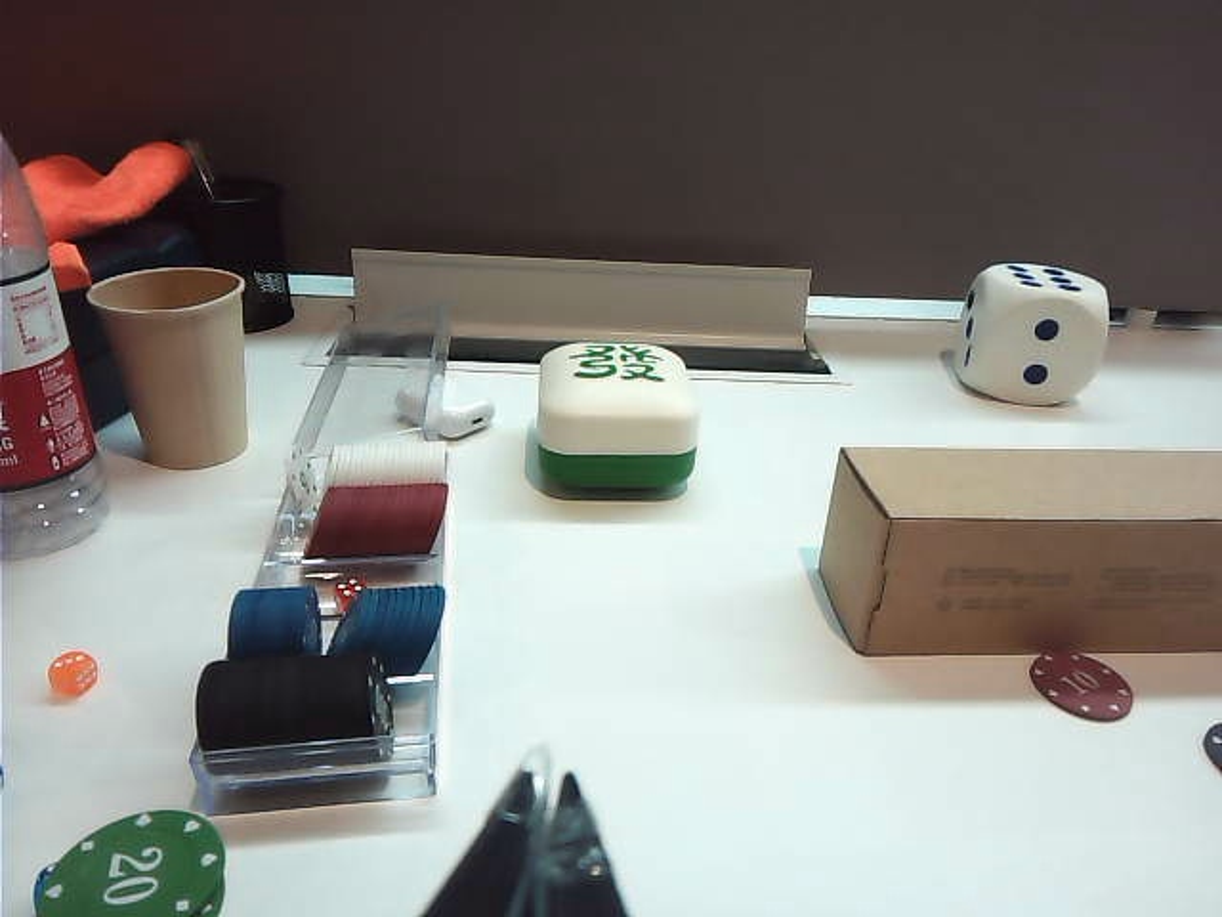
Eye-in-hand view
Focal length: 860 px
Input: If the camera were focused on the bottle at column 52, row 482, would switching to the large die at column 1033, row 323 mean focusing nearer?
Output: no
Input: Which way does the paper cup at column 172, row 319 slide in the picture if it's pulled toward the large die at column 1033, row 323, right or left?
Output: right
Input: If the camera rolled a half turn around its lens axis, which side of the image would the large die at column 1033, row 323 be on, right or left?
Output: left
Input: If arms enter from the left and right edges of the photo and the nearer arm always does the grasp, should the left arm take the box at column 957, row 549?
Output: no
